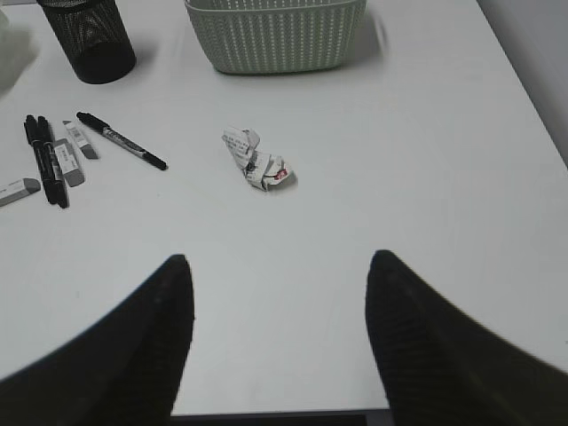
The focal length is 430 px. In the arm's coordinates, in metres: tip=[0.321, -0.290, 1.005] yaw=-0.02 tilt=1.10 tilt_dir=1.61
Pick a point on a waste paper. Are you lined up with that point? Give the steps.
Waste paper: at (258, 160)
Spot straight below the gripper: below the picture
Offset right in the picture ≈ -0.040 m
Offset up in the picture ≈ 0.237 m
Picture right, in the arm's axes = (cos(yaw), sin(yaw)) = (cos(-0.02), sin(-0.02)) = (1.000, -0.020)
Picture up, in the arm's axes = (-sin(yaw), cos(yaw)) = (0.020, 1.000)
Move = offset right · picture right + offset up · picture up = -0.040 · (1.000, -0.020) + 0.237 · (0.020, 1.000) = (-0.035, 0.238) m
Target = tip + move = (0.321, -0.290) + (-0.035, 0.238) = (0.286, -0.052) m
Distance to move = √((-0.035)² + 0.238²) = 0.241 m
Lined up (within 0.02 m)? 0.241 ≥ 0.02, so no
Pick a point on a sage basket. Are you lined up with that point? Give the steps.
Sage basket: at (276, 36)
Spot straight below the gripper: below the picture
Offset right in the picture ≈ -0.017 m
Offset up in the picture ≈ 0.375 m
Picture right, in the arm's axes = (cos(yaw), sin(yaw)) = (cos(-0.02), sin(-0.02)) = (1.000, -0.020)
Picture up, in the arm's axes = (-sin(yaw), cos(yaw)) = (0.020, 1.000)
Move = offset right · picture right + offset up · picture up = -0.017 · (1.000, -0.020) + 0.375 · (0.020, 1.000) = (-0.010, 0.375) m
Target = tip + move = (0.321, -0.290) + (-0.010, 0.375) = (0.311, 0.085) m
Distance to move = √((-0.010)² + 0.375²) = 0.375 m
Lined up (within 0.02 m)? 0.375 ≥ 0.02, so no
